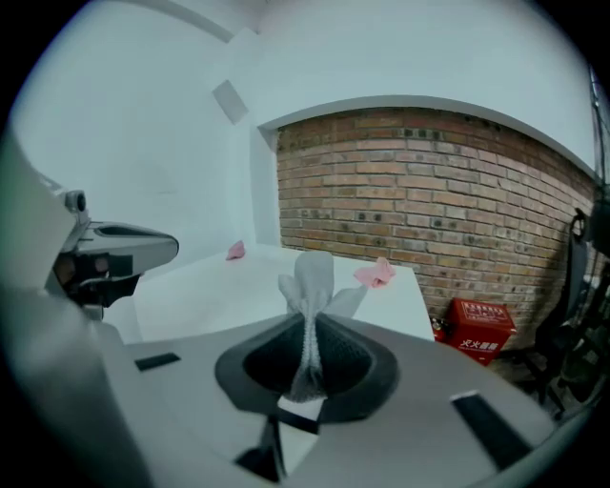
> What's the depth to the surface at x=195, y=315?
24.6 cm.
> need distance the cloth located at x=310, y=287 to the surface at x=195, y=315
30.3 cm.
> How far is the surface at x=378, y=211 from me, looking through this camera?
64.9 cm.
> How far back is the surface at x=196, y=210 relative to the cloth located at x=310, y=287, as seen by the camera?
45.6 cm.
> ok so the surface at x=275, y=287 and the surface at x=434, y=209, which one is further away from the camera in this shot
The surface at x=434, y=209.
